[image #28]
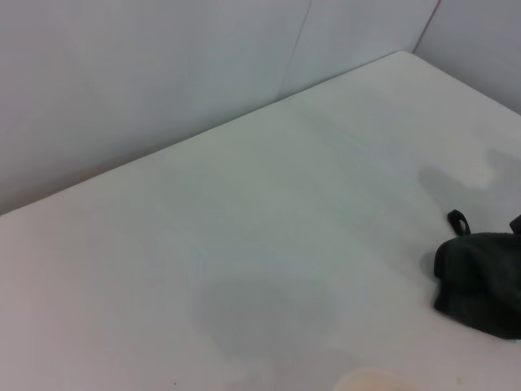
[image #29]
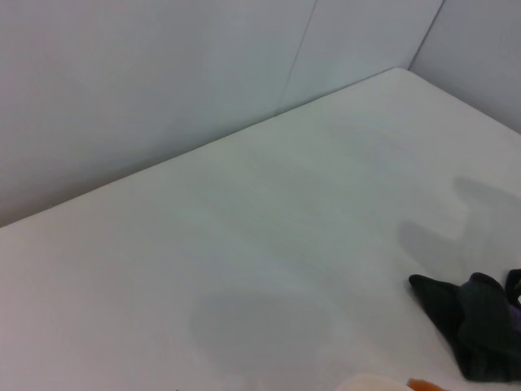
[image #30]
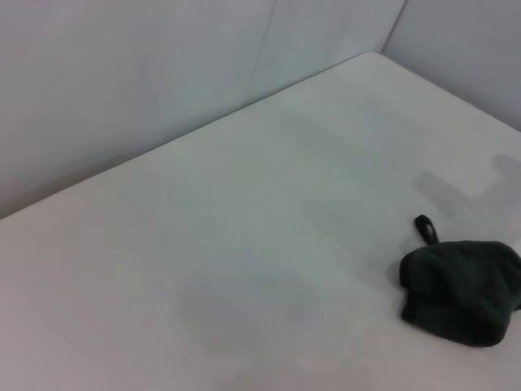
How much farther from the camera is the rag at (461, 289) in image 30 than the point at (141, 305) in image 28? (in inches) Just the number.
2.5
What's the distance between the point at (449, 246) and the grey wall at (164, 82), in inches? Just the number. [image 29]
12.8
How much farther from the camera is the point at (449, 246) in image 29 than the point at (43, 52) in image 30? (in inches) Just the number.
7.1
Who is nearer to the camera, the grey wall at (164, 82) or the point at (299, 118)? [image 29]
grey wall at (164, 82)
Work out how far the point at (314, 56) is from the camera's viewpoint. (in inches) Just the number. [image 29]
23.2
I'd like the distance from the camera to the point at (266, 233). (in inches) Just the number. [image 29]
17.5
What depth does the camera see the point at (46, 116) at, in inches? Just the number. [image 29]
14.0
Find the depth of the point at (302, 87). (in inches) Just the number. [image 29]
24.4
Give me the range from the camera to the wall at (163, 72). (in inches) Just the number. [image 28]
16.5
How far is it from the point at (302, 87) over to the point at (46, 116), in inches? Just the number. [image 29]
13.7
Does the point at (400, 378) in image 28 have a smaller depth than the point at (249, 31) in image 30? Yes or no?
yes
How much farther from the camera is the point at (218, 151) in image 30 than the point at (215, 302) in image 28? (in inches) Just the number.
5.9
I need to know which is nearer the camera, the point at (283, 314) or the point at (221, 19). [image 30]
point at (283, 314)
